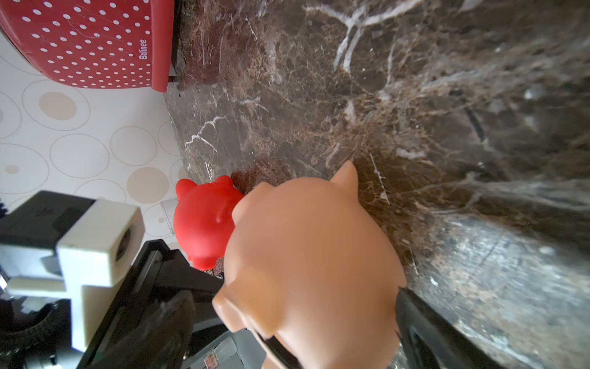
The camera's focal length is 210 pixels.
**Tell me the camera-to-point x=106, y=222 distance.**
10.3 cm.

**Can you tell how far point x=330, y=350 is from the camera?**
9.1 cm.

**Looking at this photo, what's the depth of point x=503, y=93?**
8.6 cm.

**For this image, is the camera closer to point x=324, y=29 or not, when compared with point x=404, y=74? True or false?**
False.

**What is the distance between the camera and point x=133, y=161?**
59.0 cm.

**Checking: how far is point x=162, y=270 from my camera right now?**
15.9 cm.

